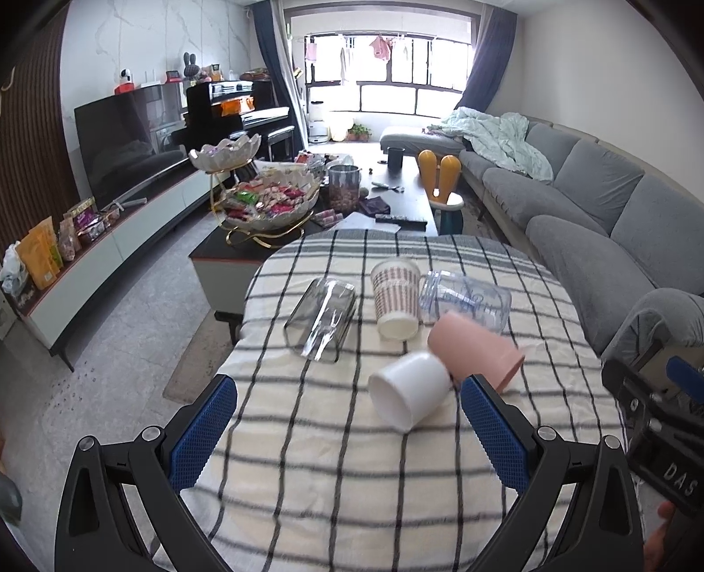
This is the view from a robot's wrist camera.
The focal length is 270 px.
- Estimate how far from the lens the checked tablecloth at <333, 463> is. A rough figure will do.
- Approx. 9 in
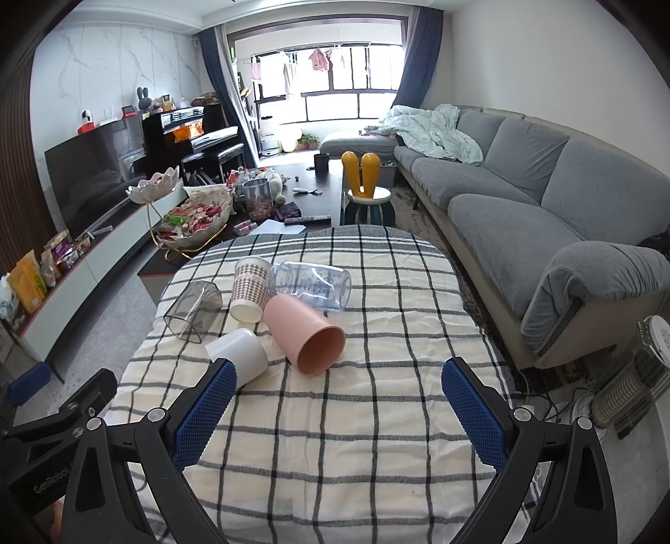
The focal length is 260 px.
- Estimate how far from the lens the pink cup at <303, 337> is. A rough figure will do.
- Approx. 11 in
